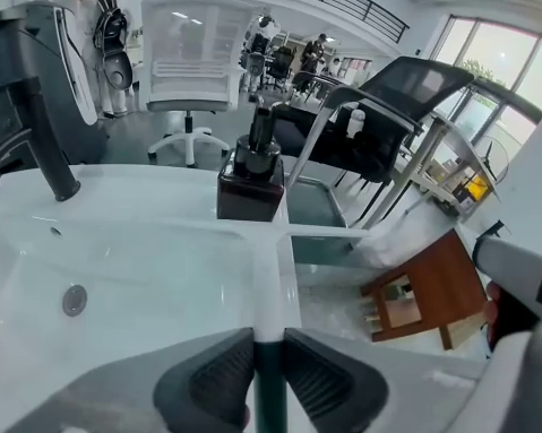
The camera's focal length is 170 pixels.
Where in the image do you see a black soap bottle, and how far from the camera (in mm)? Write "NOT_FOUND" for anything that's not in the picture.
[252, 180], 163 mm
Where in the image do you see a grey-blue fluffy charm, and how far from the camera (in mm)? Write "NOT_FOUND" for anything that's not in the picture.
NOT_FOUND
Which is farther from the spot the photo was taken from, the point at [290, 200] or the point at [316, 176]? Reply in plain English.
My answer is the point at [316, 176].
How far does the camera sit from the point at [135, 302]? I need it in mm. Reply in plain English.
It's 120 mm away.
